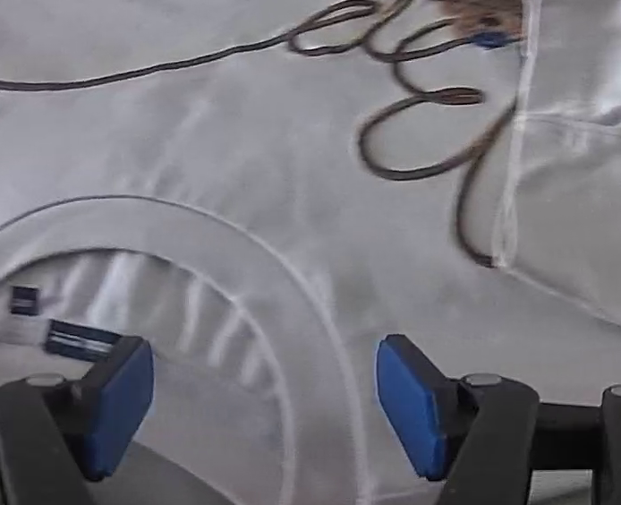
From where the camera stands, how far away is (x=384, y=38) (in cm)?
26.2

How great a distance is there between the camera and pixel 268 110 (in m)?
0.245

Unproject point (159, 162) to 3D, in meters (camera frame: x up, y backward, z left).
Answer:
(0.032, -0.234, 0.054)

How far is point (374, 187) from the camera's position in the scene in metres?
0.224

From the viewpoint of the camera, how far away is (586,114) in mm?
228

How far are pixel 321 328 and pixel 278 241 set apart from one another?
0.109 ft

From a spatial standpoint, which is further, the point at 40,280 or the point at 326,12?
the point at 326,12

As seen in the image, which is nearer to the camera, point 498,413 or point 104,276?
point 498,413

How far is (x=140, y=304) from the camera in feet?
0.678

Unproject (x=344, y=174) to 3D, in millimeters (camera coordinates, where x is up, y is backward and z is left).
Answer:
(27, -227, -12)

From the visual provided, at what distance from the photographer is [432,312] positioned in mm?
200

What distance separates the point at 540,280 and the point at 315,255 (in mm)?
71

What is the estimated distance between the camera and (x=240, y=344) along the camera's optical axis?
0.654ft

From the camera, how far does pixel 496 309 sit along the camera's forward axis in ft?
0.655

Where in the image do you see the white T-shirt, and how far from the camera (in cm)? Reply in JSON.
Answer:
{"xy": [256, 4], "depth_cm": 27.9}

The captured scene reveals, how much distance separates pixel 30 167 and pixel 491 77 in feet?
0.595

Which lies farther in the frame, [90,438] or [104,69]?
[104,69]

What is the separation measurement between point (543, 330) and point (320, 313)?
0.069m
